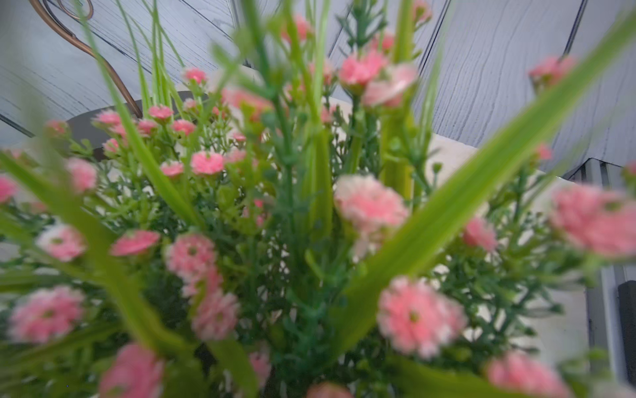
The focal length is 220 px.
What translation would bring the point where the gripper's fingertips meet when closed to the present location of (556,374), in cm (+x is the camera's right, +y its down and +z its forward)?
(5.6, -1.3, -4.2)

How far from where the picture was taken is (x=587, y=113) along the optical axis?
0.322m

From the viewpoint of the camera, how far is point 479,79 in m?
0.374

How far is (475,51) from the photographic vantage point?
0.355 meters

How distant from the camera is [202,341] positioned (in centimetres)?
7.1

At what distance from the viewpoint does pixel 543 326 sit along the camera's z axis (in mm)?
184

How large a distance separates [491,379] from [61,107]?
23.26 inches

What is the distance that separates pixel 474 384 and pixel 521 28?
1.487ft

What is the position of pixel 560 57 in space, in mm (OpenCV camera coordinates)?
(329, -198, 310)

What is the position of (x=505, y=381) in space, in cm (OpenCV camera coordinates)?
(4.2, 3.8, 5.2)

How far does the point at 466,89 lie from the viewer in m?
0.391

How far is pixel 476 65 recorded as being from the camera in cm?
36.5

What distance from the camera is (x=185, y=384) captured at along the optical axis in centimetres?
6.4

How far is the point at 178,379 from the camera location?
2.47 inches

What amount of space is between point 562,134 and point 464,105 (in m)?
0.147

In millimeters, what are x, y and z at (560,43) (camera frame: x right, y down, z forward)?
(322, -211, 303)

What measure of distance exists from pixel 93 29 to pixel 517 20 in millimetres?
678

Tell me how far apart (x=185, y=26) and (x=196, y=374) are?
0.619 m

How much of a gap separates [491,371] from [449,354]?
12 mm
